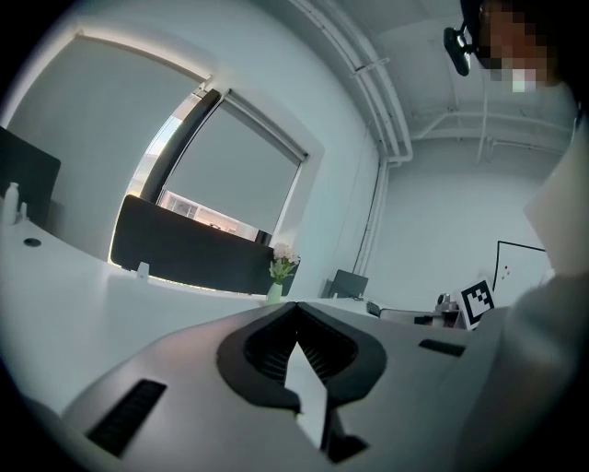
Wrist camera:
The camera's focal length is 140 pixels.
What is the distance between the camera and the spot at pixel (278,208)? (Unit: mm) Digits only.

936

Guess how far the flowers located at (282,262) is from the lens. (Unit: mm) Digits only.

550

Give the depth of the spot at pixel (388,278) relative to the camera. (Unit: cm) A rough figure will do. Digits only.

142

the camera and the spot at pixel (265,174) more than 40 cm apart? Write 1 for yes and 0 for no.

1

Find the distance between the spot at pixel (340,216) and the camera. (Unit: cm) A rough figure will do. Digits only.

111

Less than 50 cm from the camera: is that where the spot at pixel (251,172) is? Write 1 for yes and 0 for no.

0

